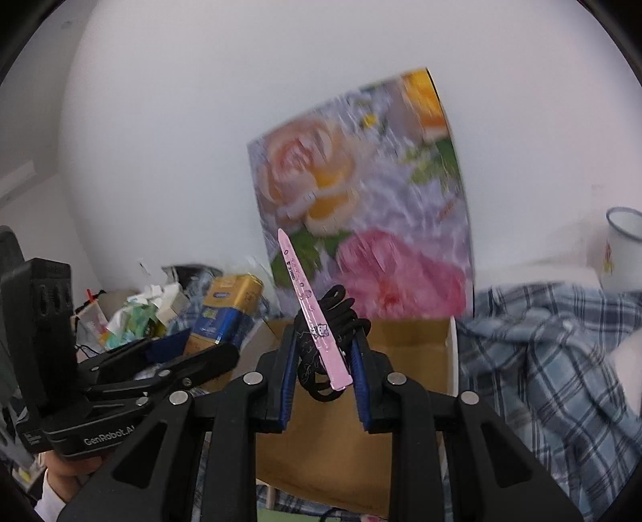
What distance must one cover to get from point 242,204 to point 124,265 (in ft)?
3.316

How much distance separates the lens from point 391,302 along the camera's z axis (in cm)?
28.8

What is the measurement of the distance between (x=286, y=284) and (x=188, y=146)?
39.7 centimetres

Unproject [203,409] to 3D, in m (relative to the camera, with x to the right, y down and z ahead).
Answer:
(-0.039, 0.047, 0.065)

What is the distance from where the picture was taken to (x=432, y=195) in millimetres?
234

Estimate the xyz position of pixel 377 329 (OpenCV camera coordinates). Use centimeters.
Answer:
(6.0, 6.4, 24.9)

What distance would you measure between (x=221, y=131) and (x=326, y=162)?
10.38 inches

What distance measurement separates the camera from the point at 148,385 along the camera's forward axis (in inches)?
3.32

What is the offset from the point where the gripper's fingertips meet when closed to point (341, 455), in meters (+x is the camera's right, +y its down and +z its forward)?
(0.017, 0.121, 0.033)

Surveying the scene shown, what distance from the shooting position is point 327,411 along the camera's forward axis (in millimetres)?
208

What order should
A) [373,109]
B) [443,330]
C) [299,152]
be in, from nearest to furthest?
[443,330]
[373,109]
[299,152]

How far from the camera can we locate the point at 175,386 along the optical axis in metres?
0.101

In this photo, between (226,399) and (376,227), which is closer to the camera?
(226,399)

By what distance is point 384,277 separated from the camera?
28.8cm

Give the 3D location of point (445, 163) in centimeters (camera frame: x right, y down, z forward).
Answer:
(13.0, -10.9, 21.7)

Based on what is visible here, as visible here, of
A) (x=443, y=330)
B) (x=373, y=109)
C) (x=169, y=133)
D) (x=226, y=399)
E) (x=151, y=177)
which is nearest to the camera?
(x=226, y=399)

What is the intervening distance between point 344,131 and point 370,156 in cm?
4.9

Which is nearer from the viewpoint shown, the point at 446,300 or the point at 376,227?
the point at 446,300

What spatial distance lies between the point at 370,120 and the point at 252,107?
23.3cm

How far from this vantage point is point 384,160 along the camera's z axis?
0.253 meters

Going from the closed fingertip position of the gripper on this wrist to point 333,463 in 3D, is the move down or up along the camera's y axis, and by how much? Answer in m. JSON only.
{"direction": "down", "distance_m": 0.126}

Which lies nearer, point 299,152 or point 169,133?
point 299,152

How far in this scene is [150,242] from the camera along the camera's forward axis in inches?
28.55

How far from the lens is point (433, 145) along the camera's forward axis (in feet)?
0.718

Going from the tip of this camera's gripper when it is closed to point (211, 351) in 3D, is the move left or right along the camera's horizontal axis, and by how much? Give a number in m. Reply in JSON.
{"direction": "left", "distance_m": 0.064}

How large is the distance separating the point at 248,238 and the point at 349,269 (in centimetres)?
27.3

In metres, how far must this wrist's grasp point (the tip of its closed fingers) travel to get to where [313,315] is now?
0.022
